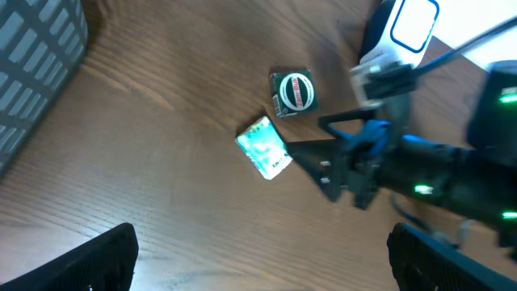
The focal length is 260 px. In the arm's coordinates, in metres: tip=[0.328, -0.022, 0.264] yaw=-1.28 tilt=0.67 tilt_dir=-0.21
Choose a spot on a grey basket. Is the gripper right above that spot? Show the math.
Grey basket: pixel (44, 27)
Going straight down, the gripper lands at: (185, 192)
Error right in the image: about -0.125 m
Error up in the image: about 0.134 m
Image right, in the arm's axes = (cos(yaw), sin(yaw)) = (cos(-1.28), sin(-1.28)) = (0.287, -0.958)
Image up, in the arm's axes = (-sin(yaw), cos(yaw)) = (0.958, 0.287)
Move = error right * image right + error up * image up = -0.125 * (0.287, -0.958) + 0.134 * (0.958, 0.287) = (0.092, 0.158) m
New position = tip + move = (0.328, -0.022) + (0.092, 0.158) = (0.420, 0.136) m
Length of the move = sqrt(0.092^2 + 0.158^2) = 0.183 m
Lined up (within 0.02 m)? 0.183 >= 0.02, so no
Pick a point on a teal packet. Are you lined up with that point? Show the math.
Teal packet: pixel (261, 144)
Going straight down, the gripper lands at: (185, 192)
Error right in the image: about 0.094 m
Error up in the image: about 0.067 m
Image right, in the arm's axes = (cos(yaw), sin(yaw)) = (cos(-1.28), sin(-1.28)) = (0.287, -0.958)
Image up, in the arm's axes = (-sin(yaw), cos(yaw)) = (0.958, 0.287)
Move = error right * image right + error up * image up = 0.094 * (0.287, -0.958) + 0.067 * (0.958, 0.287) = (0.091, -0.071) m
New position = tip + move = (0.328, -0.022) + (0.091, -0.071) = (0.419, -0.093) m
Length of the move = sqrt(0.091^2 + (-0.071)^2) = 0.115 m
Lined up (within 0.02 m)? 0.115 >= 0.02, so no
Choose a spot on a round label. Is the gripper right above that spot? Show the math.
Round label: pixel (296, 89)
Going straight down, the gripper lands at: (185, 192)
Error right in the image: about 0.152 m
Error up in the image: about 0.154 m
Image right, in the arm's axes = (cos(yaw), sin(yaw)) = (cos(-1.28), sin(-1.28)) = (0.287, -0.958)
Image up, in the arm's axes = (-sin(yaw), cos(yaw)) = (0.958, 0.287)
Move = error right * image right + error up * image up = 0.152 * (0.287, -0.958) + 0.154 * (0.958, 0.287) = (0.191, -0.101) m
New position = tip + move = (0.328, -0.022) + (0.191, -0.101) = (0.519, -0.123) m
Length of the move = sqrt(0.191^2 + (-0.101)^2) = 0.216 m
Lined up (within 0.02 m)? 0.216 >= 0.02, so no
